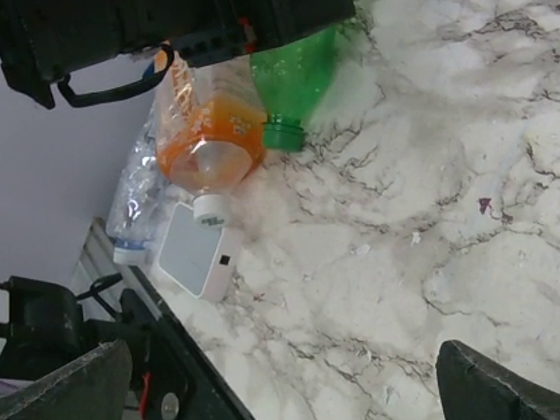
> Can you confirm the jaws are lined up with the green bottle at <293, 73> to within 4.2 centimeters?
No.
